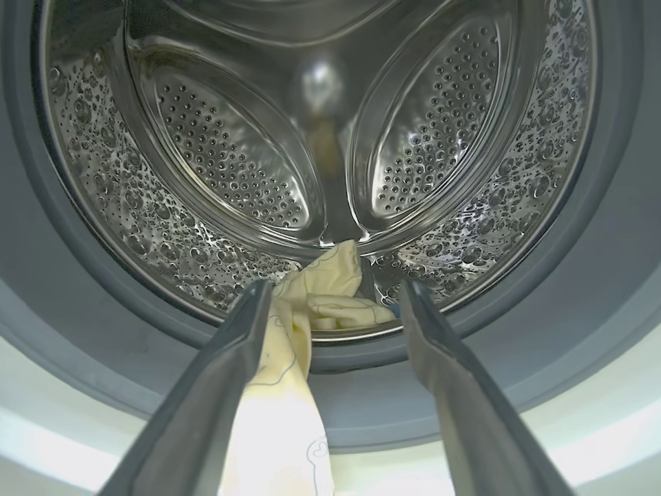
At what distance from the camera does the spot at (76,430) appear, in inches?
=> 8.3 in
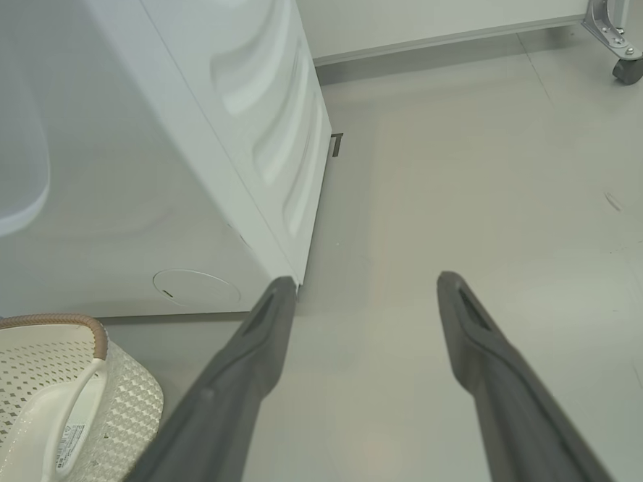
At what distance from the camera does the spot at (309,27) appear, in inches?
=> 31.4 in
